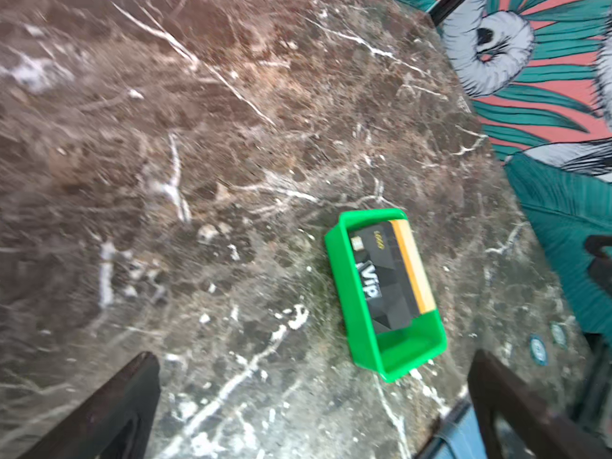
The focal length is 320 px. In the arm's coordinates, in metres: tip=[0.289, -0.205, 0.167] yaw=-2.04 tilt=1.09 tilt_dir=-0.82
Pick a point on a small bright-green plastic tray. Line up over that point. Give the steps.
Small bright-green plastic tray: pixel (393, 352)
Going straight down, the gripper lands at: (175, 376)
Gap right in the image ≈ 0.184 m
Gap up in the image ≈ 0.017 m
Image right, in the arm's axes = (cos(yaw), sin(yaw)) = (cos(-2.04), sin(-2.04)) = (-0.452, -0.892)
Image up, in the arm's axes = (-sin(yaw), cos(yaw)) = (0.892, -0.452)
Move = gap right × image right + gap up × image up = 0.184 × (-0.452, -0.892) + 0.017 × (0.892, -0.452) = (-0.068, -0.172) m
Target = tip + move = (0.289, -0.205) + (-0.068, -0.172) = (0.221, -0.377) m
Distance to move = √((-0.068)² + (-0.172)²) = 0.185 m
Lined up before moving (within 0.02 m)? 0.185 ≥ 0.02, so no
